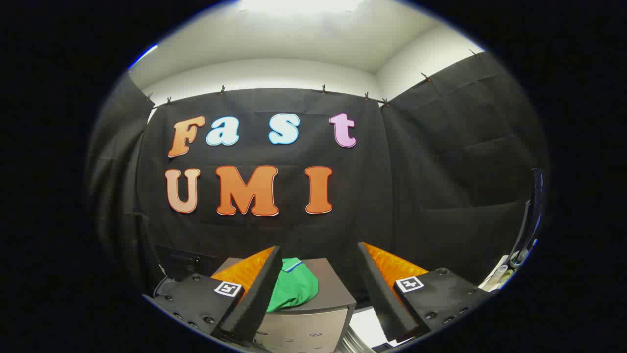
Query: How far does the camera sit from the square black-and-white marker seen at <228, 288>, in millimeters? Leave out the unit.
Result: 59
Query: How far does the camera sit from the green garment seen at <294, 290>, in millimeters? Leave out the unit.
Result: 328
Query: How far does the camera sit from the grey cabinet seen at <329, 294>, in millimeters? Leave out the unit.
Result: 320
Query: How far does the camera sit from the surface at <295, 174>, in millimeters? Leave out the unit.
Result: 976
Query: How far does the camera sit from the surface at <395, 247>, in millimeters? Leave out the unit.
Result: 1017
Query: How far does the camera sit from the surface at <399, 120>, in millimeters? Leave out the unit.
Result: 1082
